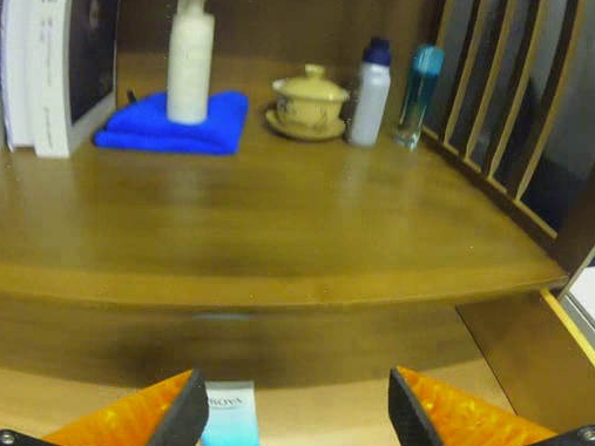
For the log: distance between the teal bottle at <418, 94> and the white pump bottle at <190, 53>?
about 25.6 centimetres

which is deeper the white pump bottle at <190, 53> or the countertop at <216, 223>
the white pump bottle

What's the camera's distance to the teal bottle at <418, 94>?
about 40.7 centimetres

How far does the camera sit from the surface at <424, 298>?
about 21.6 centimetres

If I'm looking through this camera, how far away is the surface at <514, 25>?
about 30.7 centimetres

Which sits further from the lens, the saucer at <295, 133> or the folded blue cloth at <171, 134>?
the saucer

